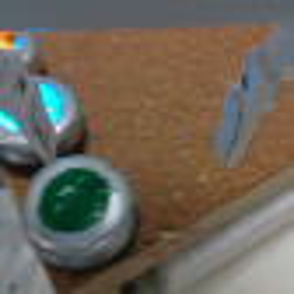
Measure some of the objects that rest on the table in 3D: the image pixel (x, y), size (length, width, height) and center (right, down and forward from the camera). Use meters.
1. round silver button: [78, 215]; [0.066, 0.063, 0.042]; [-0.042, 0.040, 0.230] m

